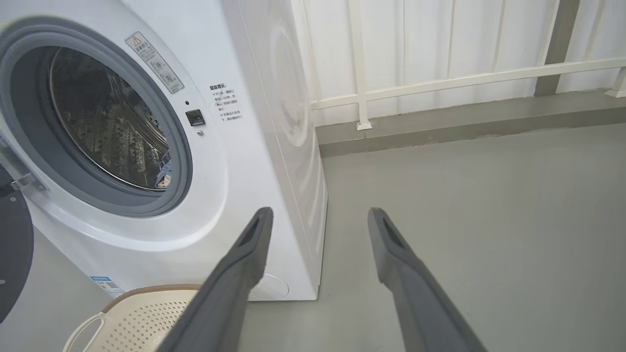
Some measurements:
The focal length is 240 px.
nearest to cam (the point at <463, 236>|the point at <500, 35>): the point at <463, 236>
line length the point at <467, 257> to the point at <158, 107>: 67 cm
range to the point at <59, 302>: 68 cm
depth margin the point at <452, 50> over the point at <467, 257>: 39 cm
